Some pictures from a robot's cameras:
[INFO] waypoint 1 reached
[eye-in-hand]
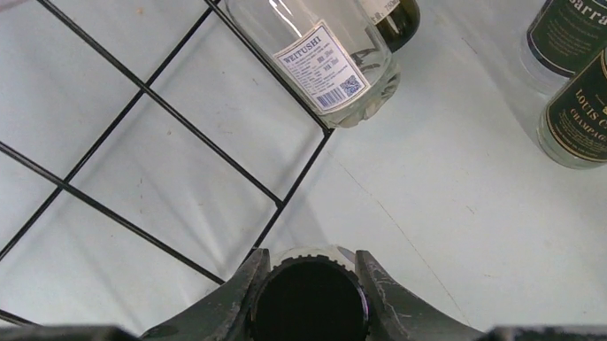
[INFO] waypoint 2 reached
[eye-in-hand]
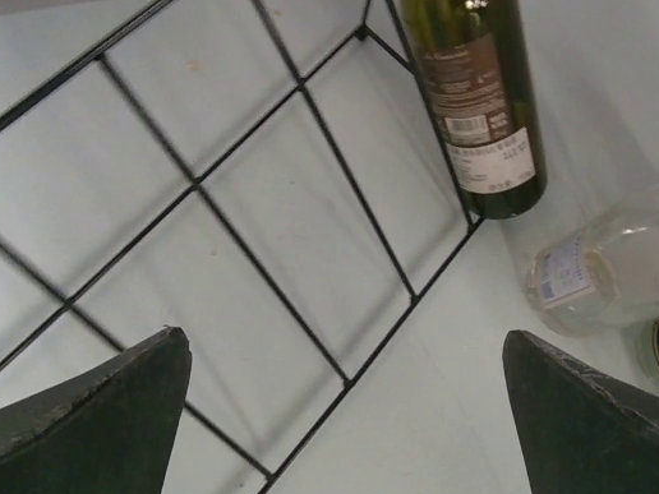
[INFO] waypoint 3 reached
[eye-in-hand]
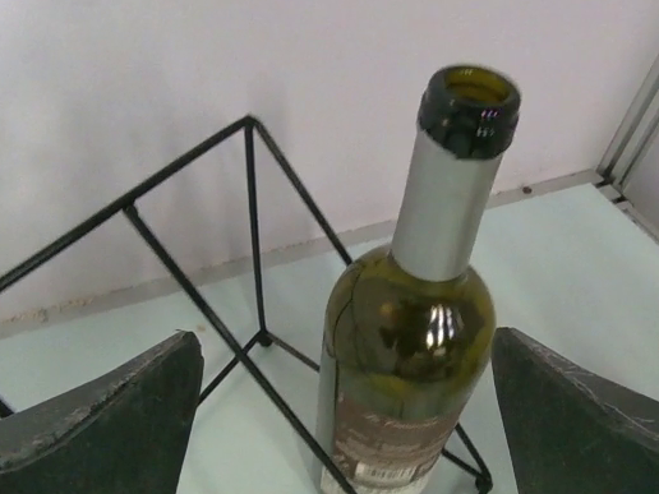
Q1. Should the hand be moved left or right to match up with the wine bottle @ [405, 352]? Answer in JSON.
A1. {"result": "right"}

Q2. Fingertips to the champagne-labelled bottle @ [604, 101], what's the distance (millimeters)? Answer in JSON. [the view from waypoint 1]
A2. {"result_mm": 282}

